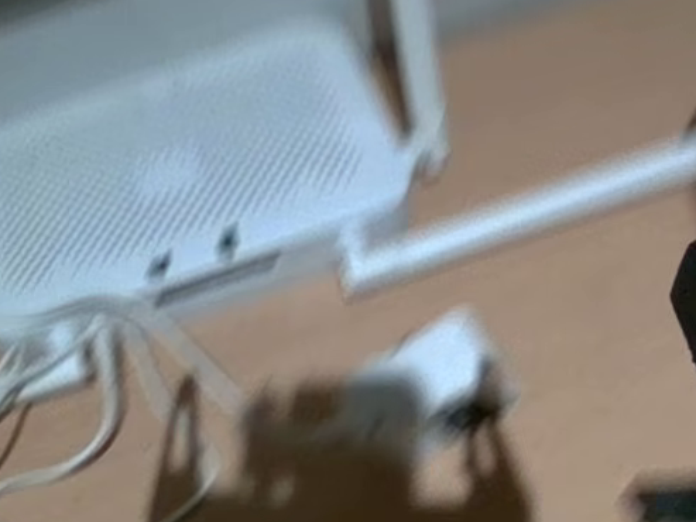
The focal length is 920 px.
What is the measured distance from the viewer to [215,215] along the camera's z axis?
1.349 ft

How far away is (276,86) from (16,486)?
0.733 feet

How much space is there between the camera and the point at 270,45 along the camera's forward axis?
0.47 metres

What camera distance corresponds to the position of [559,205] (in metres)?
0.41

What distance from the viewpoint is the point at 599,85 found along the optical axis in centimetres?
47.2

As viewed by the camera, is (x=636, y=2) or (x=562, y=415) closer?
(x=562, y=415)

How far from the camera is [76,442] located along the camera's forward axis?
15.37 inches

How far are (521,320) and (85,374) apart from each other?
192 millimetres

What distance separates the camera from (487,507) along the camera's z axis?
1.177ft

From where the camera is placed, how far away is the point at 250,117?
1.446 ft

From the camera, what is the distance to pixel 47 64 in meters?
0.43

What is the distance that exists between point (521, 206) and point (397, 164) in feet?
0.19

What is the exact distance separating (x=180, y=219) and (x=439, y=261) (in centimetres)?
11.8

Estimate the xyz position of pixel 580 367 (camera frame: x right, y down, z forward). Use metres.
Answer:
(0.095, 0.045, 0.388)

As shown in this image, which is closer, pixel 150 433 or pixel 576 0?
pixel 150 433

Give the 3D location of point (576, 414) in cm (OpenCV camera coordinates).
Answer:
(9.1, 6.2, 37.7)

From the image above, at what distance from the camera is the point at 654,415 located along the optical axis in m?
0.37

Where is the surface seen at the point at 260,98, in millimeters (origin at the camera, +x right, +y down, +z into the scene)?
(-44, -79, 447)

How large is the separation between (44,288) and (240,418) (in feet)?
0.35

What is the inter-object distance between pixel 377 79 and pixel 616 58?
0.392 ft
